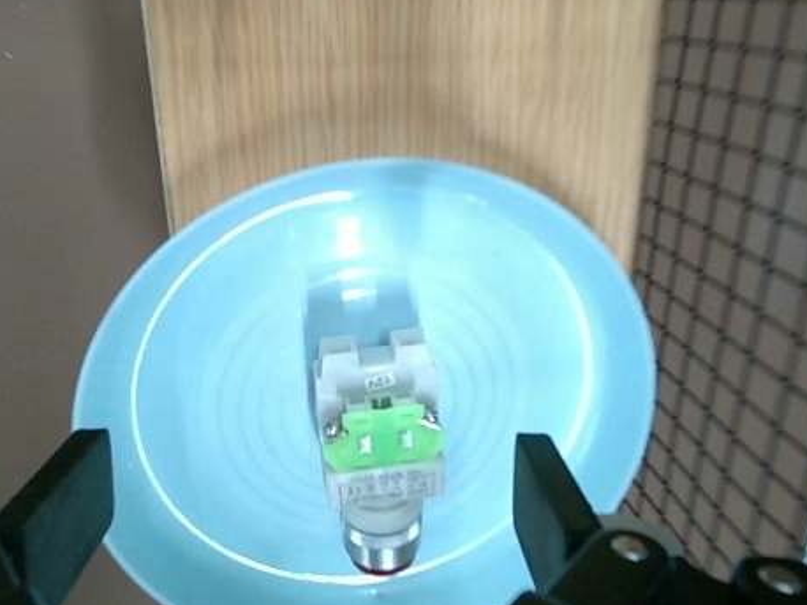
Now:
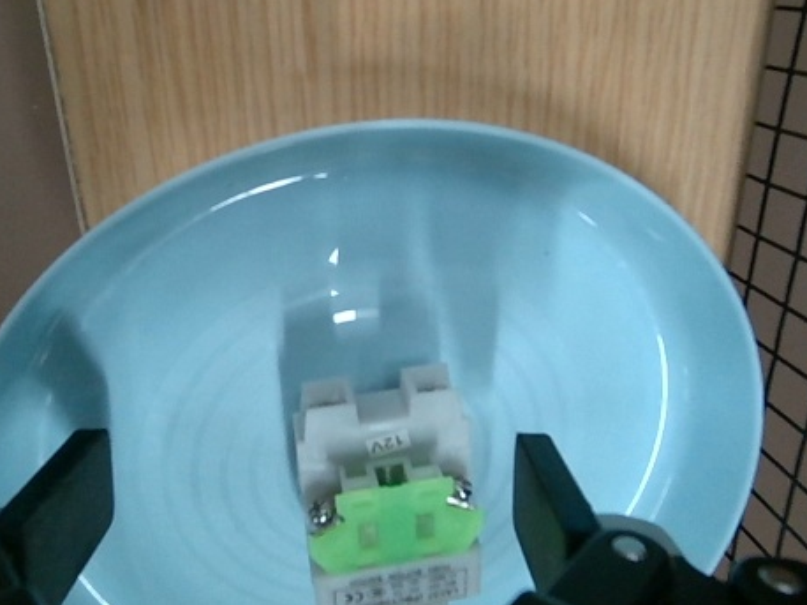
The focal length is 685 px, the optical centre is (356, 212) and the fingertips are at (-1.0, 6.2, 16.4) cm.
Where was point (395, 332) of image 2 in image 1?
[387, 306]
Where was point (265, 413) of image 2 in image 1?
[292, 363]
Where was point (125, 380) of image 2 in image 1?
[196, 335]
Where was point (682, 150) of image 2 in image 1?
[597, 180]
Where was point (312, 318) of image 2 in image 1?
[328, 294]
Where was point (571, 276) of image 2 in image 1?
[513, 268]
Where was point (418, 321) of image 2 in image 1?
[403, 298]
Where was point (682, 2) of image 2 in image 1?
[592, 77]
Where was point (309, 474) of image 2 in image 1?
[324, 402]
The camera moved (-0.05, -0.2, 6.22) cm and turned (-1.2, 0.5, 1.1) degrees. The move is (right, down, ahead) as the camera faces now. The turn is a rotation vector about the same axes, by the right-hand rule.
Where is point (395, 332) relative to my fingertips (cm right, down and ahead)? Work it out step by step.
Same point in image 1: (387, 306)
Lens distortion: small
Without the rotation = (387, 306) rotated by (1.2, -0.5, -1.1) degrees = (383, 291)
Disparity in y = 291 − 332 = -41 px
Pixels from centre = 291 − 212 = 79 px
Depth = (focal length × move down − pixels from centre × move ahead) ÷ disparity = (685 × (-0.2) − 79 × 6.22) ÷ (-41) = (-137 − 491.38) ÷ (-41) = -628.38 ÷ (-41) = 15.3 cm
Right of the camera = (x − centre x) × depth ÷ focal length = (395 − 356) × 15.3 ÷ 685 = 0.9 cm
Down from the camera = (y − centre y) × depth ÷ focal length = (332 − 212) × 15.3 ÷ 685 = 2.7 cm
Offset = (right, down, depth) − fingertips = (0.9, 2.7, 15.3) − (-1.0, 6.2, 16.4) = (1.9, -3.5, -1.1) cm
Between the fingers? no
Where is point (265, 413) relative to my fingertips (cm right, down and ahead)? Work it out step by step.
Same point in image 1: (292, 363)
Lens distortion: small
Without the rotation = (292, 363) rotated by (1.2, -0.5, -1.1) degrees = (289, 349)
Disparity in y = 349 − 413 = -64 px
Pixels from centre = 349 − 212 = 137 px
Depth = (focal length × move down − pixels from centre × move ahead) ÷ disparity = (685 × (-0.2) − 137 × 6.22) ÷ (-64) = (-137 − 852.14) ÷ (-64) = -989.14 ÷ (-64) = 15.5 cm
Right of the camera = (x − centre x) × depth ÷ focal length = (265 − 356) × 15.5 ÷ 685 = -2.1 cm
Down from the camera = (y − centre y) × depth ÷ focal length = (413 − 212) × 15.5 ÷ 685 = 4.5 cm
Offset = (right, down, depth) − fingertips = (-2.1, 4.5, 15.5) − (-1.0, 6.2, 16.4) = (-1.1, -1.7, -0.9) cm
Between the fingers? maybe
